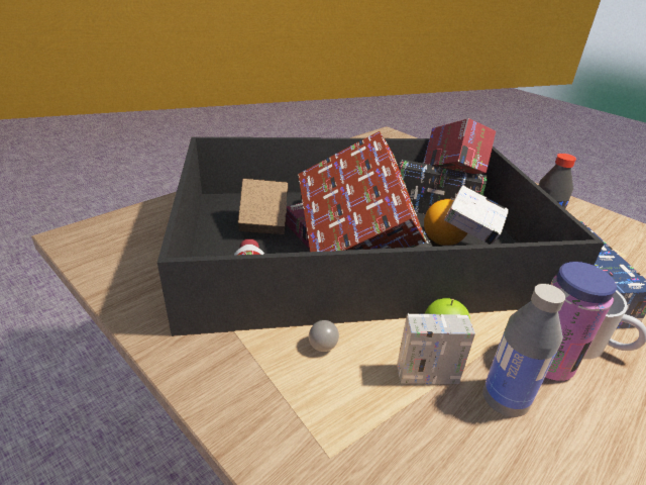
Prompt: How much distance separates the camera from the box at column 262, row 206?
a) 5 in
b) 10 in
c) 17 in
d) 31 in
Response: d

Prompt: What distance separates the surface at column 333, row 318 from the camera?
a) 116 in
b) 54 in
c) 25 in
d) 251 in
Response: c

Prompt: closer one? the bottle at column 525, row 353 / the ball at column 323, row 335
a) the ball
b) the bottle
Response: b

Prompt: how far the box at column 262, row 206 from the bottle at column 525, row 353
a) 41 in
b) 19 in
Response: b

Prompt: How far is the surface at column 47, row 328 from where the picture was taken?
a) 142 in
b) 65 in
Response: b

